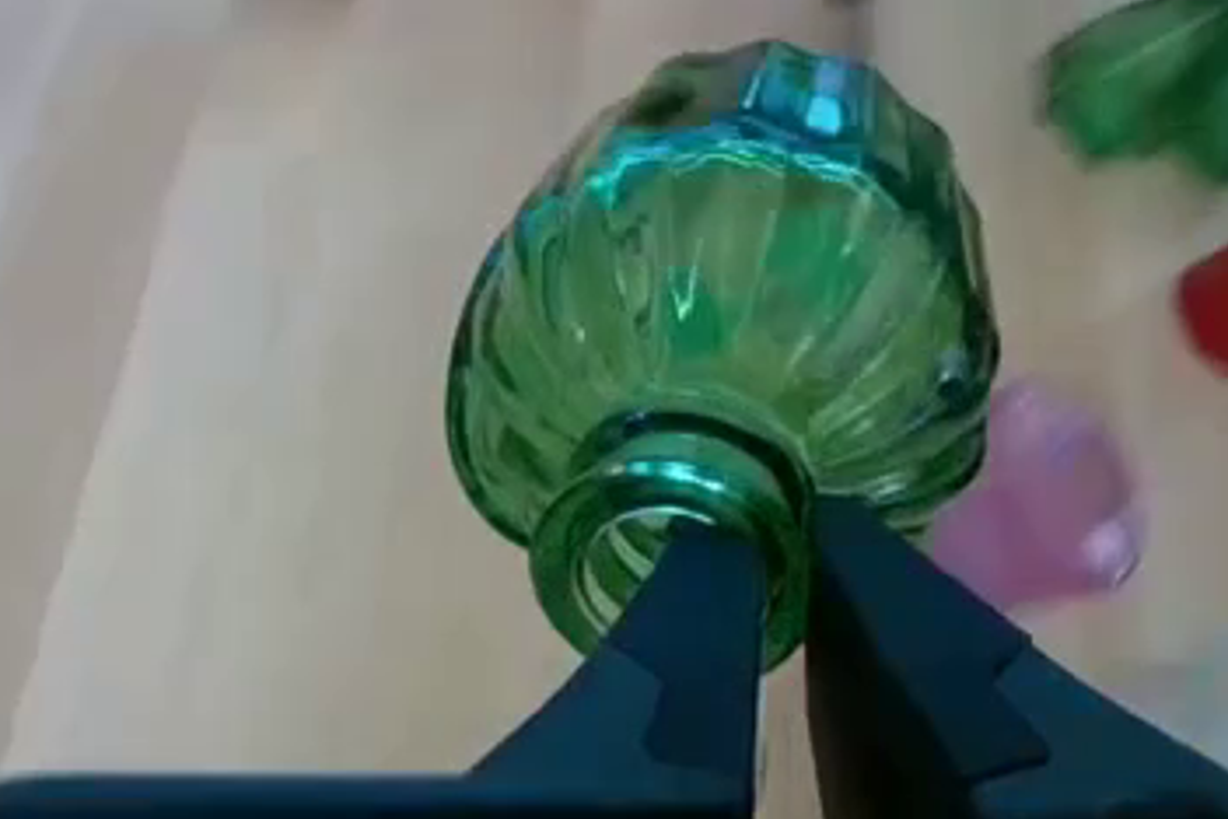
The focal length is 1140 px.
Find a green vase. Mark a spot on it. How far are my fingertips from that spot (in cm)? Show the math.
Where the fingertips would meet: pixel (769, 545), depth ≈ 11.0 cm
Green vase: pixel (729, 337), depth ≈ 11.6 cm
Forward = object depth - fingertip depth = 11.6 - 11.0 = 0.6 cm
Right of the fingertips ≈ -0.3 cm
Down from the fingertips ≈ -2.0 cm
Distance = √(forward² + right² + down²) = √(0.6² + (-0.3)² + (-2.0)²) = 2.1 cm
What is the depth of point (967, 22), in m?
0.50
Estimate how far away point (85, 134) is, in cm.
39.9
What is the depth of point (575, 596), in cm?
10.6
